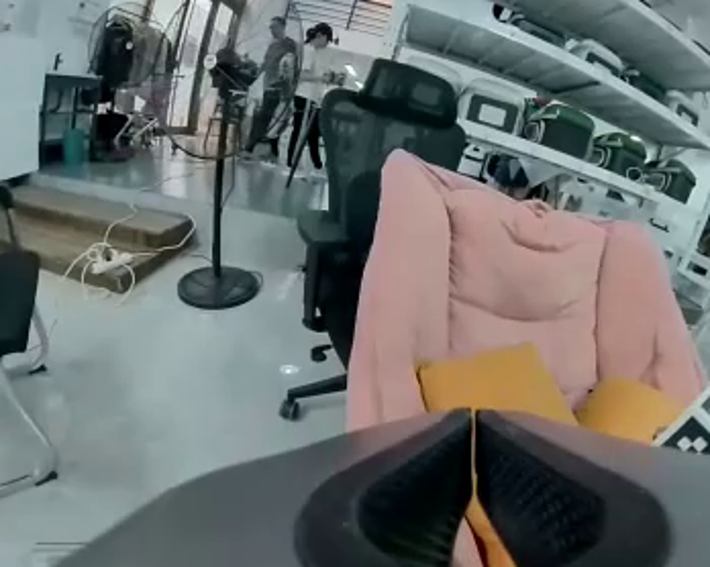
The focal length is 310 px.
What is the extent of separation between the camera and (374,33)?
5595 mm

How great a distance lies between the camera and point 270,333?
57.76 inches

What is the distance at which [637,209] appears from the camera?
4.089ft

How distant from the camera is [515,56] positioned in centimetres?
106.9

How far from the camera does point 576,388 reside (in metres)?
0.48

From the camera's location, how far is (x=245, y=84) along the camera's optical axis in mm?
1242

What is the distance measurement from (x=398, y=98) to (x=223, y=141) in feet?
2.88

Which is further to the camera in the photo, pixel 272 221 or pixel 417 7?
pixel 272 221

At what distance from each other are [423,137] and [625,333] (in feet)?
2.83

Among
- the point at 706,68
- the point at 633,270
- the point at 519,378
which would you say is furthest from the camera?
the point at 706,68

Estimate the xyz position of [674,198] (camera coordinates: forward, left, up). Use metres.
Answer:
(1.036, -1.697, 0.459)

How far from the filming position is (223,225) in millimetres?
2042

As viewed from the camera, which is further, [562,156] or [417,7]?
[562,156]

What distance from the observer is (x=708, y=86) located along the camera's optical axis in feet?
2.58

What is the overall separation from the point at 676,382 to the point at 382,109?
1074 millimetres

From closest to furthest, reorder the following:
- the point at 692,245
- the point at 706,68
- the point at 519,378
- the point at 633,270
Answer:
the point at 519,378 → the point at 633,270 → the point at 706,68 → the point at 692,245

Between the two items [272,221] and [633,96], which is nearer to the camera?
[633,96]

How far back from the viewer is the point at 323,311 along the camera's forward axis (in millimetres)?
888

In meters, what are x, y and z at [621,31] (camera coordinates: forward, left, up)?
(0.884, -1.261, 1.354)

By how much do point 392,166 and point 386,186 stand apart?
0.131 feet

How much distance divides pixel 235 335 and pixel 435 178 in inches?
47.40

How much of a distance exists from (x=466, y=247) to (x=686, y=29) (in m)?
2.81

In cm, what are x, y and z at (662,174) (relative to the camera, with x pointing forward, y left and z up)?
(105.5, -162.7, 60.4)
